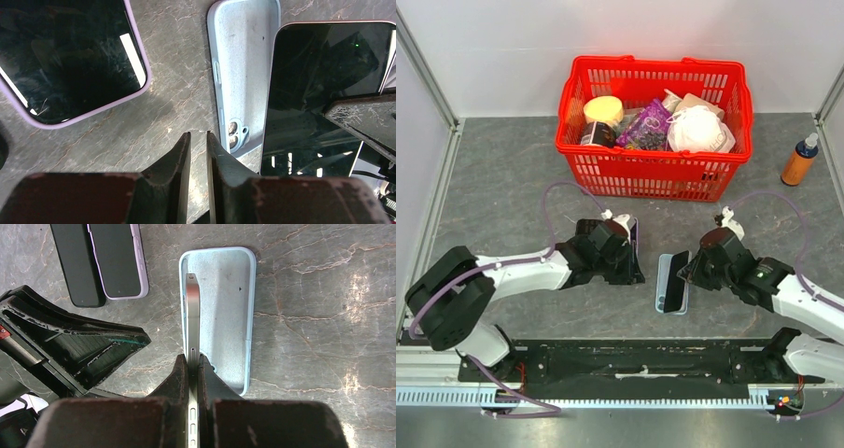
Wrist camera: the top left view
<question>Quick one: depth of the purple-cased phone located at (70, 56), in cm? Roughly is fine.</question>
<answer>Roughly 11 centimeters</answer>
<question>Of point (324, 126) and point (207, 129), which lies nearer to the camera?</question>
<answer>Point (324, 126)</answer>
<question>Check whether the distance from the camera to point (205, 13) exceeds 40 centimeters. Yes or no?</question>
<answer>No</answer>
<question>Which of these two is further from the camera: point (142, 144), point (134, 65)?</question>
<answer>Point (142, 144)</answer>
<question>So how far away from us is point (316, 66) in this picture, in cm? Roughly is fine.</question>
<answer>Roughly 14 centimeters</answer>
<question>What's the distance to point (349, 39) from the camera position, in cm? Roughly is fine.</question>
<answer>Roughly 12 centimeters</answer>
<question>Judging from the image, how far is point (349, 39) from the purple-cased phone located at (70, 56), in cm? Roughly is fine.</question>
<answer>Roughly 17 centimeters</answer>
